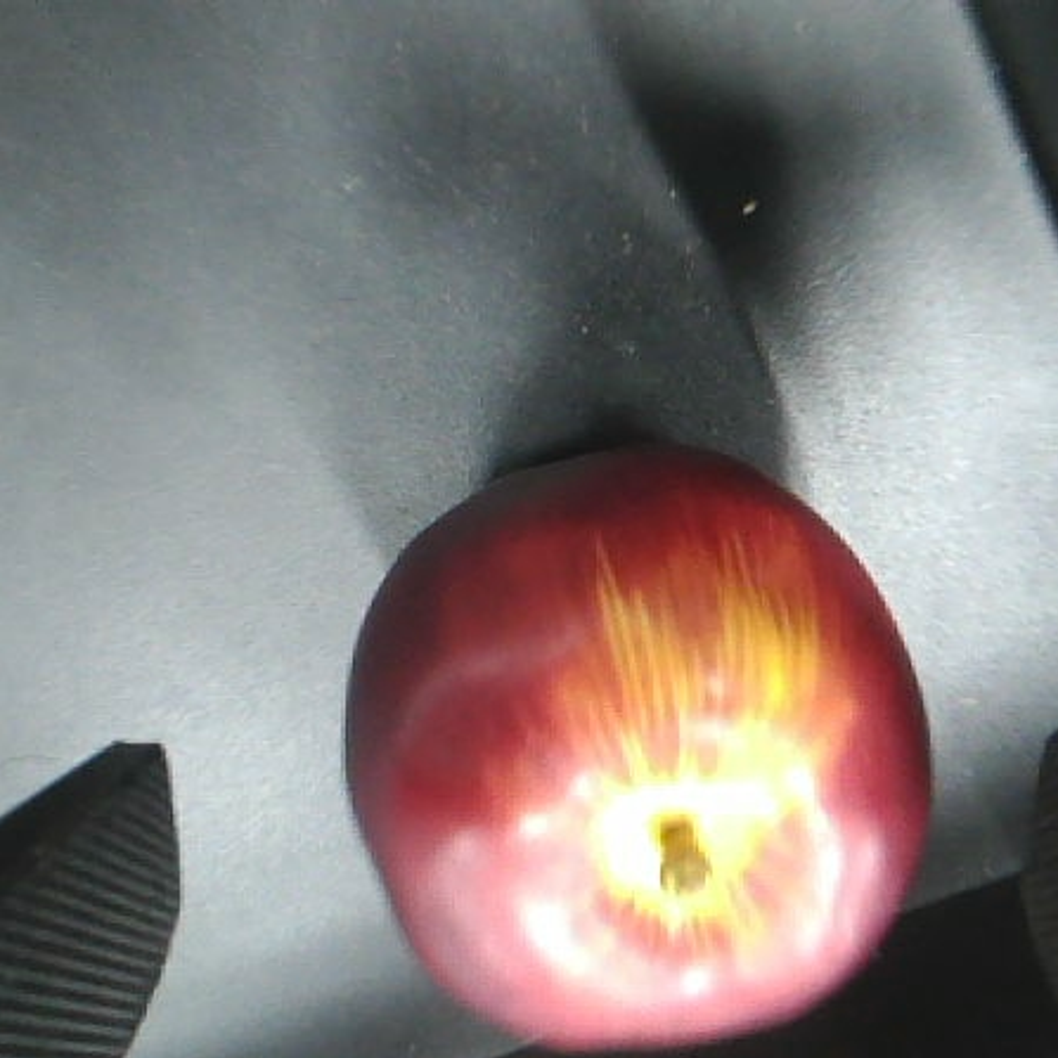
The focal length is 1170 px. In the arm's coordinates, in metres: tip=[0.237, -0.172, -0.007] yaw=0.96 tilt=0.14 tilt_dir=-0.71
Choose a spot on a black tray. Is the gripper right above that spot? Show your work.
Black tray: pixel (200, 358)
Where the gripper would land: (608, 808)
Error right in the image ≈ -0.063 m
Error up in the image ≈ 0.020 m
Image right, in the arm's axes = (cos(yaw), sin(yaw)) = (cos(0.96), sin(0.96)) = (0.574, 0.819)
Image up, in the arm's axes = (-sin(yaw), cos(yaw)) = (-0.819, 0.574)
Move = error right * image right + error up * image up = -0.063 * (0.574, 0.819) + 0.020 * (-0.819, 0.574) = (-0.053, -0.040) m
New position = tip + move = (0.237, -0.172) + (-0.053, -0.040) = (0.184, -0.212) m
Length of the move = sqrt((-0.053)^2 + (-0.040)^2) = 0.066 m
Lined up (within 0.02 m)? 0.066 >= 0.02, so no
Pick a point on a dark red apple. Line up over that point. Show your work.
Dark red apple: pixel (642, 749)
Where the gripper would land: (608, 808)
Error right in the image ≈ 0.003 m
Error up in the image ≈ 0.006 m
Image right, in the arm's axes = (cos(yaw), sin(yaw)) = (cos(0.96), sin(0.96)) = (0.574, 0.819)
Image up, in the arm's axes = (-sin(yaw), cos(yaw)) = (-0.819, 0.574)
Move = error right * image right + error up * image up = 0.003 * (0.574, 0.819) + 0.006 * (-0.819, 0.574) = (-0.003, 0.006) m
New position = tip + move = (0.237, -0.172) + (-0.003, 0.006) = (0.234, -0.166) m
Length of the move = sqrt((-0.003)^2 + 0.006^2) = 0.007 m
Already lined up (within 0.02 m)? 0.007 < 0.02, so yes
